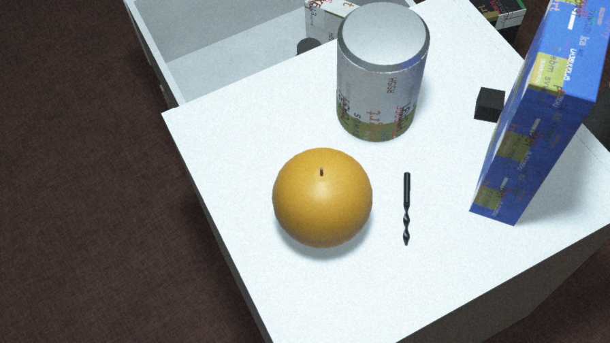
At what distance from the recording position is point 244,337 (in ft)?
2.671

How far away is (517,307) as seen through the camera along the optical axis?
676mm

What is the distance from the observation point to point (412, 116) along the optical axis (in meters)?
0.539

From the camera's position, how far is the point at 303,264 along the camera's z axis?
0.494 meters

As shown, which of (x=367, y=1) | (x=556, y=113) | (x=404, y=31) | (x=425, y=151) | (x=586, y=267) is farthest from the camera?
(x=586, y=267)

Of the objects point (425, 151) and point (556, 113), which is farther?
point (425, 151)

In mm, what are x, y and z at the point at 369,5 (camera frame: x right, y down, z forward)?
(53, -137, 486)

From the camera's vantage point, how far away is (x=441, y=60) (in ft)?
1.948

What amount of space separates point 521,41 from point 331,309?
0.764 meters

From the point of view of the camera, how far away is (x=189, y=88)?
0.797 metres

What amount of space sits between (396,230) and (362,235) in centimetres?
3.0

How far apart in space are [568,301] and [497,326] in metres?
0.157

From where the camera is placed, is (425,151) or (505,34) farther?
(505,34)

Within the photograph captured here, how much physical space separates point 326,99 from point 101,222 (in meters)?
0.493

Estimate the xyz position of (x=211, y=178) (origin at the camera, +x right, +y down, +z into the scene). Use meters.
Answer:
(-0.085, 0.006, 0.538)

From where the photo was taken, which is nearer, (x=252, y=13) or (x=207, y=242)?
(x=252, y=13)

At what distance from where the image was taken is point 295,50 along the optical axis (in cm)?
82.2

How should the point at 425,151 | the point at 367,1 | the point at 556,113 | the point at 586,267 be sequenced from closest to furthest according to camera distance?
the point at 556,113
the point at 425,151
the point at 367,1
the point at 586,267

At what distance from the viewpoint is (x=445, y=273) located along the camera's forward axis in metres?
0.485

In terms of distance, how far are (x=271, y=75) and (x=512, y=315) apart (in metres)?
0.414

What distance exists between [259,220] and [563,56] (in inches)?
10.80

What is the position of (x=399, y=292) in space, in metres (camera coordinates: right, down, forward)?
(0.077, 0.098, 0.479)

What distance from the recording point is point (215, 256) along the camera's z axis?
87.5cm
